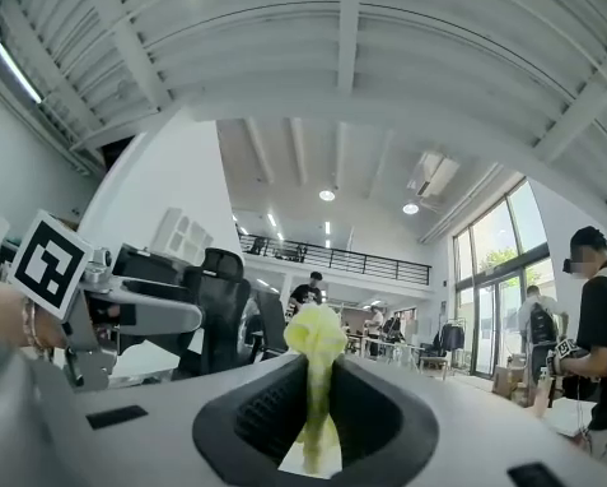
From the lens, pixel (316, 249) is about 703 cm away.
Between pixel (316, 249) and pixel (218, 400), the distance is 700 cm.
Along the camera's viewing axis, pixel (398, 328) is 243 cm out.
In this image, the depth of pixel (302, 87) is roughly 133 cm.
